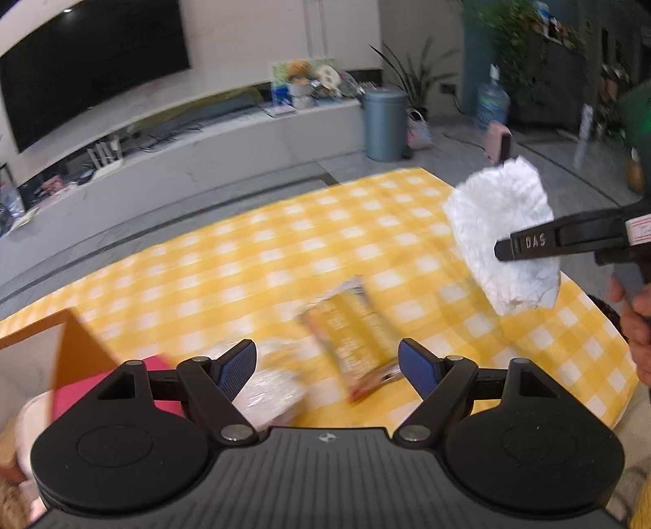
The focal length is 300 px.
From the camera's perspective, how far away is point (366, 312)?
0.289 metres

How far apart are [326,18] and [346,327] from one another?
1.801 metres

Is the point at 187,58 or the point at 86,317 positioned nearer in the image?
the point at 86,317

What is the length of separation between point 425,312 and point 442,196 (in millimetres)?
261

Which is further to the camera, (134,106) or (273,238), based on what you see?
(134,106)

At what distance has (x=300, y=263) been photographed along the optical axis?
39.2 cm

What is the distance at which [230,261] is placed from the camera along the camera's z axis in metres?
0.409

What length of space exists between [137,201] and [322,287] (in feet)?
4.728

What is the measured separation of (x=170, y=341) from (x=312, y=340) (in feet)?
0.548

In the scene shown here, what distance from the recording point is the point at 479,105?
189.8cm

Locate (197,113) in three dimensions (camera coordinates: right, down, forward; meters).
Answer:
(-0.723, -0.880, 1.412)

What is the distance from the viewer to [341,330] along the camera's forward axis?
10.86 inches

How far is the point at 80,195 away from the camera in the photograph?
1155 millimetres

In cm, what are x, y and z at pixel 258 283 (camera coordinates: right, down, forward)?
(-8.5, 1.5, 37.1)

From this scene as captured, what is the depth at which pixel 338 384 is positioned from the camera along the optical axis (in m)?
0.266

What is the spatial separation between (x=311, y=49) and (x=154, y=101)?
36.09 inches

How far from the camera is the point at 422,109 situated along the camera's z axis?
1.622 meters

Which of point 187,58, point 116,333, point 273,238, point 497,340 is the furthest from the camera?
point 187,58

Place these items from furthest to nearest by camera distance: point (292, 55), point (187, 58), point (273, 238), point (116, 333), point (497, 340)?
point (292, 55)
point (187, 58)
point (273, 238)
point (116, 333)
point (497, 340)

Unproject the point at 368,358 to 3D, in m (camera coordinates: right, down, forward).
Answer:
(0.035, 0.074, 0.251)

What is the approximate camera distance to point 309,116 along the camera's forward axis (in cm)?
143.5

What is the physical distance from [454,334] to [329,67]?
5.601 ft
